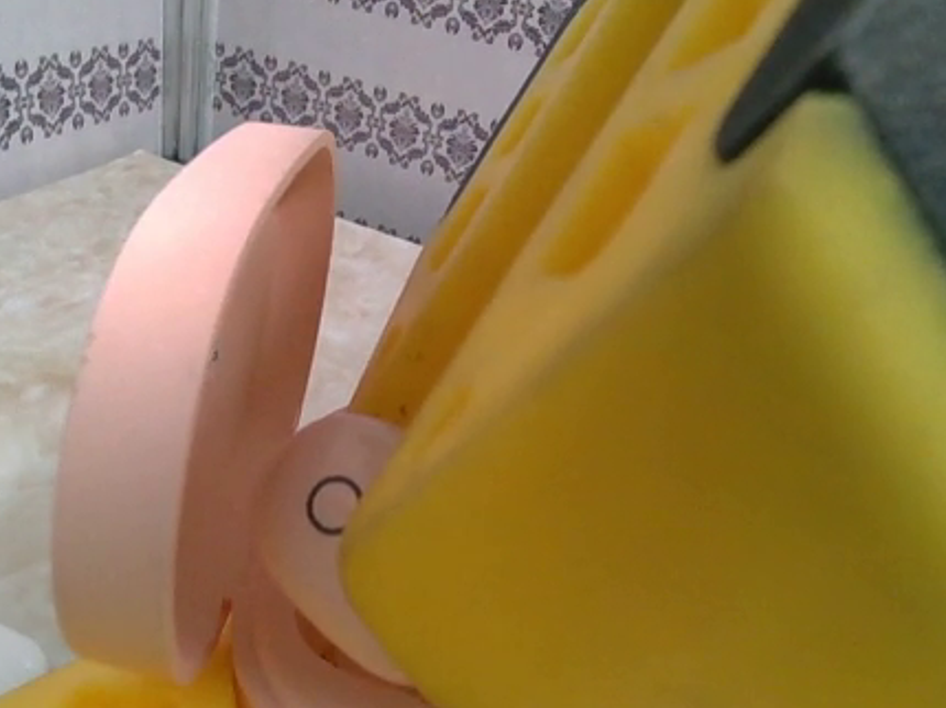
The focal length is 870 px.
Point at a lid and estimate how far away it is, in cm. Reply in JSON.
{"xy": [196, 368], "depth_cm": 5.2}
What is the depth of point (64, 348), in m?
0.546
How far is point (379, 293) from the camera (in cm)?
68.3
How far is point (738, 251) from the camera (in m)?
0.031
